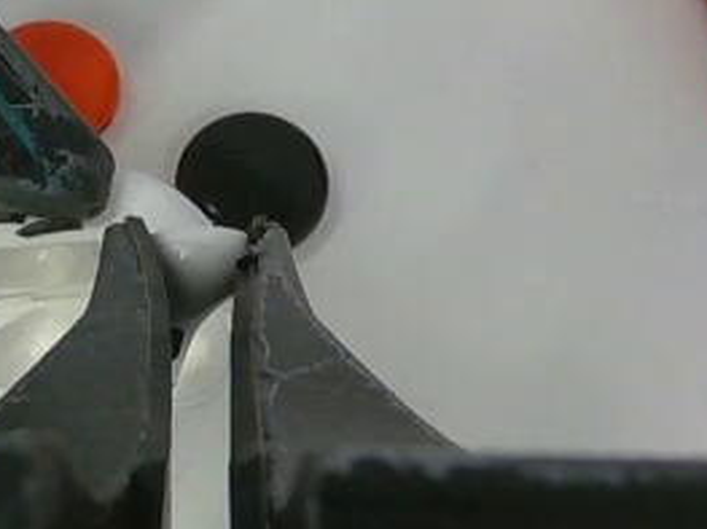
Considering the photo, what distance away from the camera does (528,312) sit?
0.344 metres

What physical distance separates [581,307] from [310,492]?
317 millimetres

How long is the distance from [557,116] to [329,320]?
0.366 feet

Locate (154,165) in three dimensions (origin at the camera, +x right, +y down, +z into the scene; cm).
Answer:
(-6.6, -3.3, 34.4)

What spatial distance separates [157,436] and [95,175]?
0.290 ft

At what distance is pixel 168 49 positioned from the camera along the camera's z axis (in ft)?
1.184

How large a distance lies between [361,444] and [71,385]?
0.087 ft

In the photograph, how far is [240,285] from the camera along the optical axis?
12.0 cm

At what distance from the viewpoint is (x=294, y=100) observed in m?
0.361

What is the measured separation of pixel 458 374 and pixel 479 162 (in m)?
0.074

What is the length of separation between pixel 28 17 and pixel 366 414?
0.314 m

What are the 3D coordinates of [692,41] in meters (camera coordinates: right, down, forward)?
(0.123, -0.082, 0.391)

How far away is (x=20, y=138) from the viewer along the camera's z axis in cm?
16.0

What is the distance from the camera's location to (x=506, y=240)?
35.2 cm

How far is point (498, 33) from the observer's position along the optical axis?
0.382 meters

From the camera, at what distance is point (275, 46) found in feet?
1.205

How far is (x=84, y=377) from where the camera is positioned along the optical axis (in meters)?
0.091

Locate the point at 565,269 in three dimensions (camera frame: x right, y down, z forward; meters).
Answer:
(0.067, 0.001, 0.351)

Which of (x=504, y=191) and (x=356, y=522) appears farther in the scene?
(x=504, y=191)
